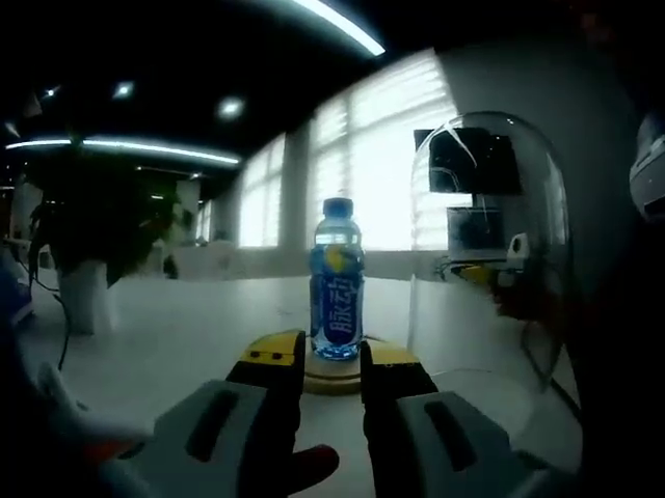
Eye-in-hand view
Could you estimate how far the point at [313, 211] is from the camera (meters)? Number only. 2.41
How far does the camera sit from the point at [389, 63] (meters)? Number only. 1.80
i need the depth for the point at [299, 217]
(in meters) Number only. 2.58
